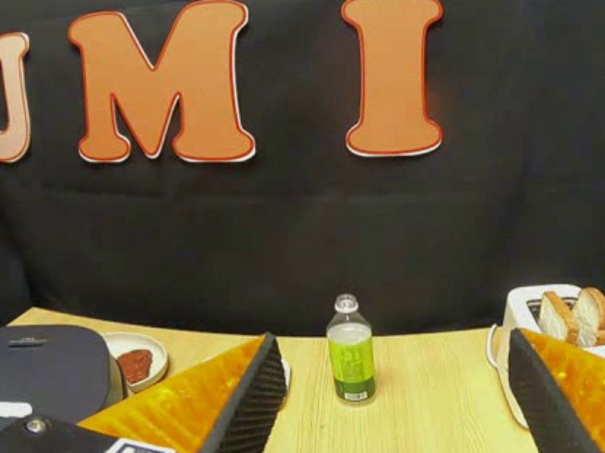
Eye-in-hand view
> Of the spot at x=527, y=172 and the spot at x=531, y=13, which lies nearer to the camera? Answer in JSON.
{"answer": "spot at x=531, y=13"}
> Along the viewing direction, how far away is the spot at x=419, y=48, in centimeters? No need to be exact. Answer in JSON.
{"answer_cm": 66}
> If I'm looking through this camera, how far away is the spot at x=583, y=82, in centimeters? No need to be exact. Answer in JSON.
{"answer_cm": 64}
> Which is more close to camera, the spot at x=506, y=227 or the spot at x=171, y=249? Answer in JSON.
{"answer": "spot at x=506, y=227"}
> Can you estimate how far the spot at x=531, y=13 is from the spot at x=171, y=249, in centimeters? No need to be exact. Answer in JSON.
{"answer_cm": 81}
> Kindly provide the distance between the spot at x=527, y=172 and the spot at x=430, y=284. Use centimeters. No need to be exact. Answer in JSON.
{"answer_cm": 29}
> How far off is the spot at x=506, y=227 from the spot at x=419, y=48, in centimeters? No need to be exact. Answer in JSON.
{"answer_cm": 38}
